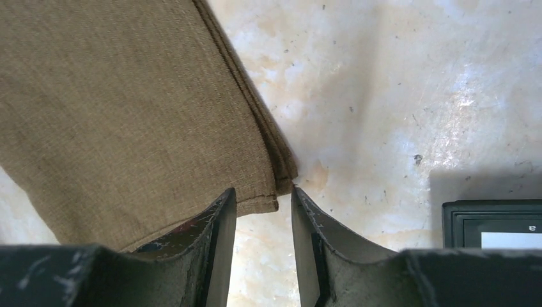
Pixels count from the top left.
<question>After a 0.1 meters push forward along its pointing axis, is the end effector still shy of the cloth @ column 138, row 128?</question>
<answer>No</answer>
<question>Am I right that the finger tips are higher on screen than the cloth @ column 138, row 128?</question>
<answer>No</answer>
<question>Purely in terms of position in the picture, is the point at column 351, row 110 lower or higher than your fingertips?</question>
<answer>Higher</answer>
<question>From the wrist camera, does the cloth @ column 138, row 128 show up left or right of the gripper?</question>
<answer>Left</answer>
